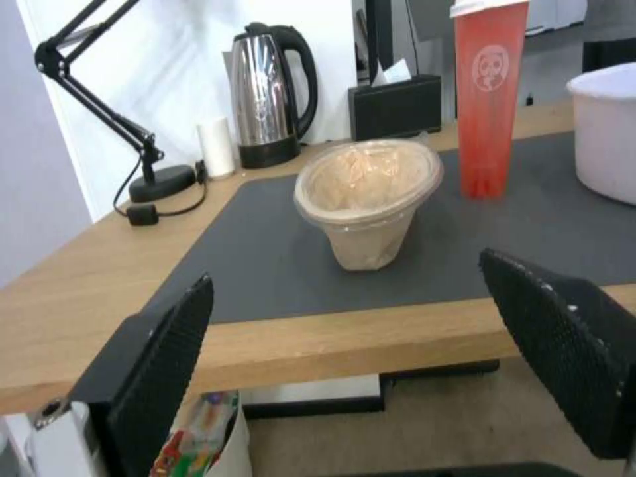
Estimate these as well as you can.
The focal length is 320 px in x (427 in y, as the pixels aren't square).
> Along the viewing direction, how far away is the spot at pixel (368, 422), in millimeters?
1178
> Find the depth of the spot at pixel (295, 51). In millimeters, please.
814
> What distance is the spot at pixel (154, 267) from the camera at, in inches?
17.2
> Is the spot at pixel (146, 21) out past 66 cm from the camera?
yes
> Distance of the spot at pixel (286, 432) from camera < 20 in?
no
